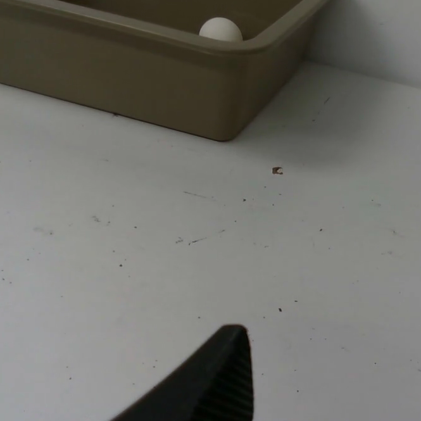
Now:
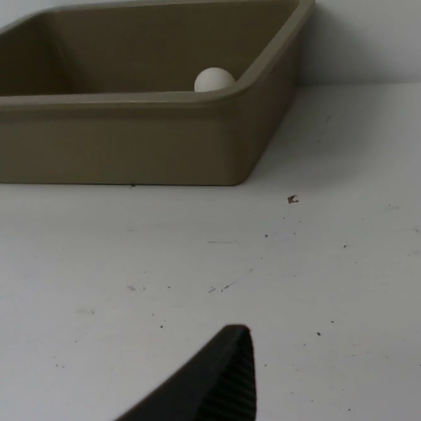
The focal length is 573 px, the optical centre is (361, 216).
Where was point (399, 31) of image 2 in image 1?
[416, 33]
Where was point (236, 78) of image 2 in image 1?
[246, 35]
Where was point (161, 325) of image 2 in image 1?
[120, 263]
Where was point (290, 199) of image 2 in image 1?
[275, 170]
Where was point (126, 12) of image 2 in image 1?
out of view
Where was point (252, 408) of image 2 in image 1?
on the gripper
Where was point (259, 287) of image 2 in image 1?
[227, 249]
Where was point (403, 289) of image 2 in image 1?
[370, 285]
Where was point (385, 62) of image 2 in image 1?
[395, 60]
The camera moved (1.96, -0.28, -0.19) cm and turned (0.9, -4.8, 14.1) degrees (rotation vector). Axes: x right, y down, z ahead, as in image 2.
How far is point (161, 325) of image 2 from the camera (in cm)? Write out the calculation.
Same point in image 1: (120, 263)
Lens distortion: small
Without the rotation = (120, 263) rotated by (-0.9, 4.8, -14.1) degrees = (193, 320)
Disparity in x = 193 - 161 = 32 px
Pixels from centre = 193 - 361 = -168 px
Depth = (focal length × move right - pixels from centre × move ahead) / disparity = (573 × 1.96 - (-168) × (-0.19)) / 32 = (1123.08 - 31.92) / 32 = 1091.16 / 32 = 34.1 cm
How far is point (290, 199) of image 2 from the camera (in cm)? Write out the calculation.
Same point in image 1: (275, 170)
Lens distortion: small
Without the rotation = (275, 170) rotated by (-0.9, 4.8, -14.1) degrees = (316, 196)
Disparity in x = 316 - 290 = 26 px
Pixels from centre = 316 - 361 = -45 px
Depth = (focal length × move right - pixels from centre × move ahead) / disparity = (573 × 1.96 - (-45) × (-0.19)) / 26 = (1123.08 - 8.55) / 26 = 1114.53 / 26 = 42.9 cm
